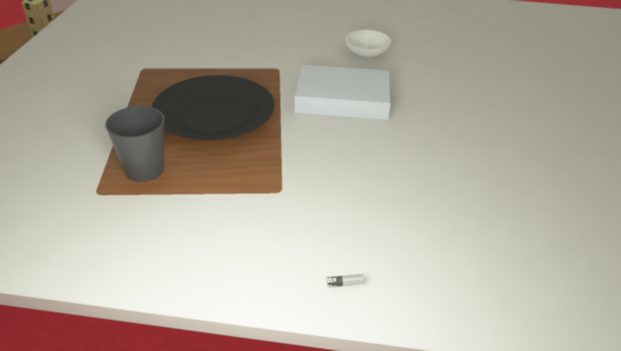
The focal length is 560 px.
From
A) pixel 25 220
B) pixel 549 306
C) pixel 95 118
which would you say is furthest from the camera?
pixel 95 118

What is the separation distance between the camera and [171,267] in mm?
781

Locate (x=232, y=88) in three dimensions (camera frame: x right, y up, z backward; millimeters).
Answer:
(-158, 175, -1140)

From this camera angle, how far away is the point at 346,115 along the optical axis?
1.089 m

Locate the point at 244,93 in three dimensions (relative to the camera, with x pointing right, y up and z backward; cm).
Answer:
(-13.1, 16.5, -112.9)

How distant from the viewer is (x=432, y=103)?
1.140 metres

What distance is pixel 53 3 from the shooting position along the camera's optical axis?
2352 mm

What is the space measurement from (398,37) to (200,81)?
1.686ft

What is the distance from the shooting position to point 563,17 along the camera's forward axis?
149.9 cm

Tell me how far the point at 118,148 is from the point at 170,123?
0.171 metres

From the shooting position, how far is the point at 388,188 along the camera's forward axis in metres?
0.928

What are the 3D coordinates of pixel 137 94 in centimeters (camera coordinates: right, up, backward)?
(-34.7, 16.2, -113.0)

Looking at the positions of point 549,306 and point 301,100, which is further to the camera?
point 301,100

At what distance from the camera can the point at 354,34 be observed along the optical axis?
1319mm

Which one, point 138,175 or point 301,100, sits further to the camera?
point 301,100

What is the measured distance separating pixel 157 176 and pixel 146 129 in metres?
0.082

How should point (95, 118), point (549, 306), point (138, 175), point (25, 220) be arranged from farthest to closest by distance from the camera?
point (95, 118) → point (138, 175) → point (25, 220) → point (549, 306)

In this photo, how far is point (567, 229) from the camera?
2.835 ft

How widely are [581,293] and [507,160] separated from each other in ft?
0.977

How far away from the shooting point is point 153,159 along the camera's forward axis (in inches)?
35.33

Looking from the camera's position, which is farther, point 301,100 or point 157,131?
point 301,100

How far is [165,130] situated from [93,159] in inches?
5.17

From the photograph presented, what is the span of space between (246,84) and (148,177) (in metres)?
0.323
